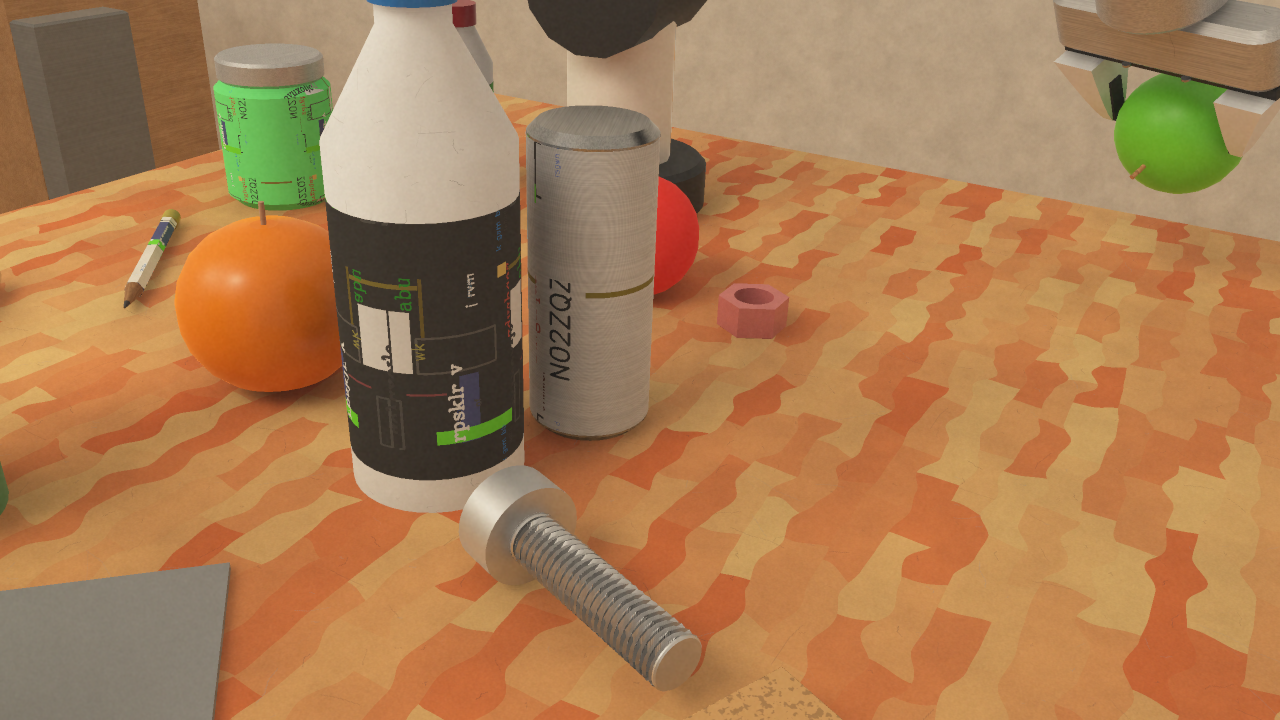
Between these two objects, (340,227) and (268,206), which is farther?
(268,206)

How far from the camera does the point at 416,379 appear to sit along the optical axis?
39.1 cm

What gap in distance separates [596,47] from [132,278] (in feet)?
0.955

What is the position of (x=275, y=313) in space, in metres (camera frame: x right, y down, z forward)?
(-0.152, -0.019, 0.453)

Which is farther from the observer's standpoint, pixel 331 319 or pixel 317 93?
pixel 317 93

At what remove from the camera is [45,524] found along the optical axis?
40.4 centimetres

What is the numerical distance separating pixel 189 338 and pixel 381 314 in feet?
0.433

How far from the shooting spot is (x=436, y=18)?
35.8cm

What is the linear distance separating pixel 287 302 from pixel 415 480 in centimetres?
10.3

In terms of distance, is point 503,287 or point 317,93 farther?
point 317,93

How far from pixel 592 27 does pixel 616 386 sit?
11.03 inches

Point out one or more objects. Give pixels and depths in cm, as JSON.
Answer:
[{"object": "bolt", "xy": [541, 546], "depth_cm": 36.0}, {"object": "pencil", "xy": [151, 256], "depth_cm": 60.8}]

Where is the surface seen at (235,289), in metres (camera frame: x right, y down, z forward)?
(-0.168, -0.029, 0.451)

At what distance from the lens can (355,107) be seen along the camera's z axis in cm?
36.0

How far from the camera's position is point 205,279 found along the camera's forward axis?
0.454 m

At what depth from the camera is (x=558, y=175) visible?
1.354 ft

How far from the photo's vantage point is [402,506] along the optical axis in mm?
418

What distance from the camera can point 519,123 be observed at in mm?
910
